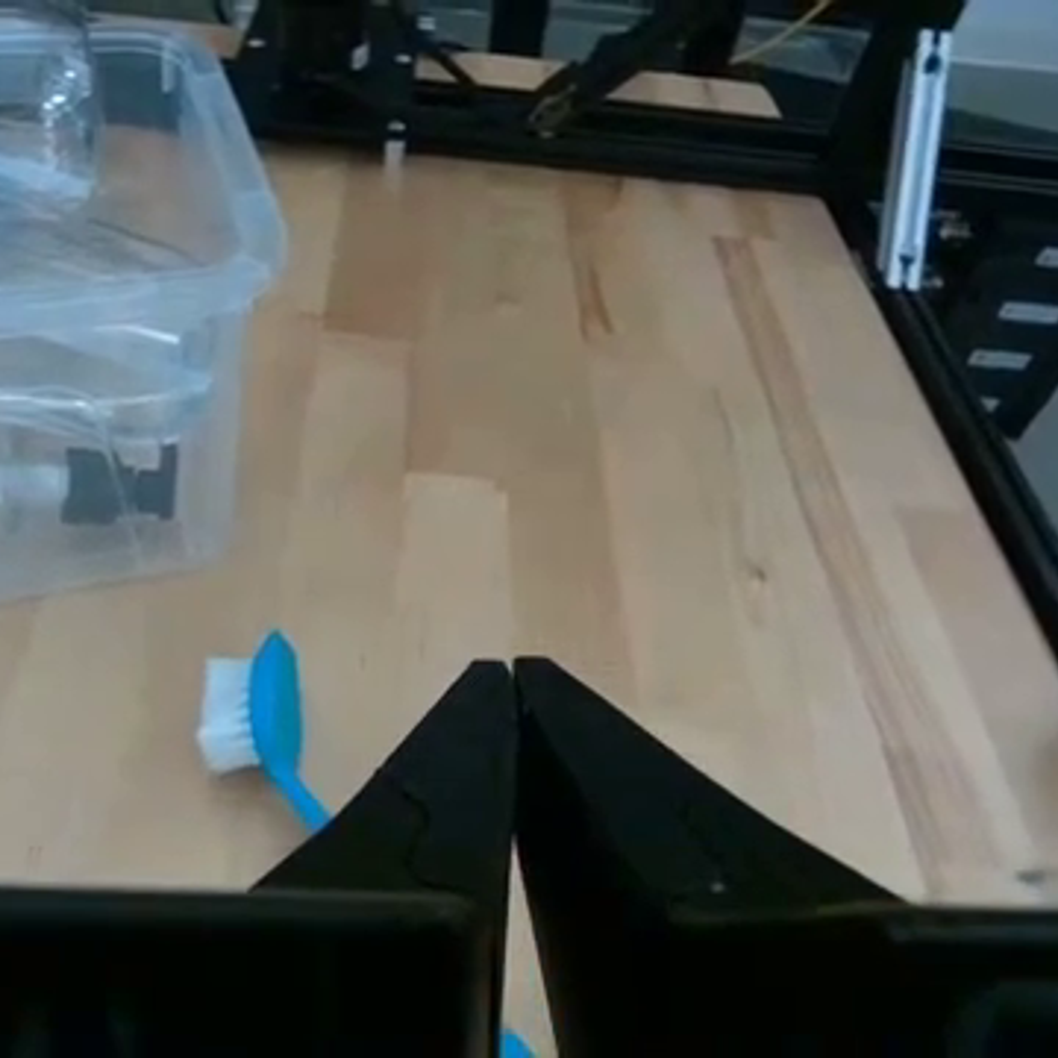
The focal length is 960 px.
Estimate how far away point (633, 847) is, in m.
0.063
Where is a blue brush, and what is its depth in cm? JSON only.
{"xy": [254, 689], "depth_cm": 32.8}
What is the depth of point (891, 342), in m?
0.565
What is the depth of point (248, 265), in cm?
28.8
